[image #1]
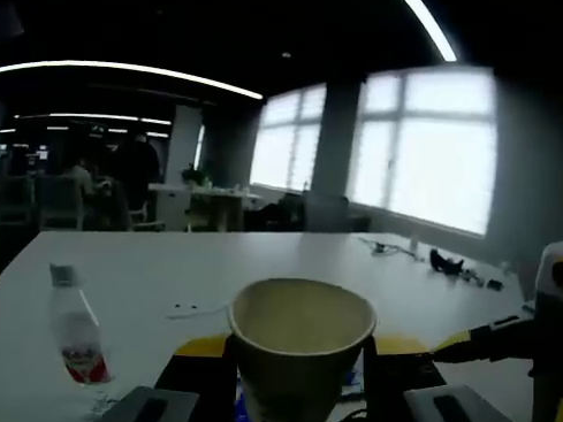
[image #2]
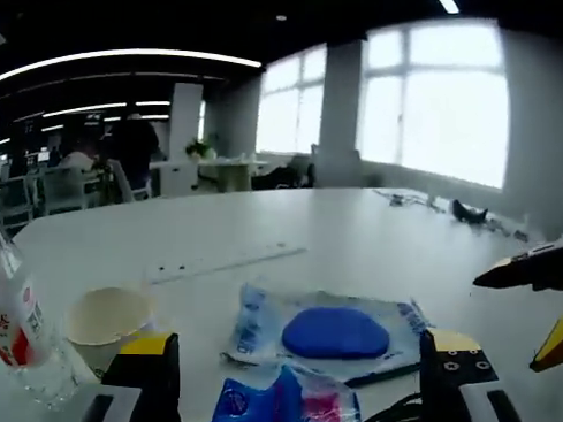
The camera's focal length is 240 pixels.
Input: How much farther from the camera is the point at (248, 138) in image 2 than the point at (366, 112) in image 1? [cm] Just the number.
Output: 198.5
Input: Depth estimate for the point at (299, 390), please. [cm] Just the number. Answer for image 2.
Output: 12.2
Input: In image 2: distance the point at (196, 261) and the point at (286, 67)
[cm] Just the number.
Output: 424.3
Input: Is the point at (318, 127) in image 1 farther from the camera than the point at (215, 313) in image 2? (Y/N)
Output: Y.
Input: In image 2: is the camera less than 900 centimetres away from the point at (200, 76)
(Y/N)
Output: Y.
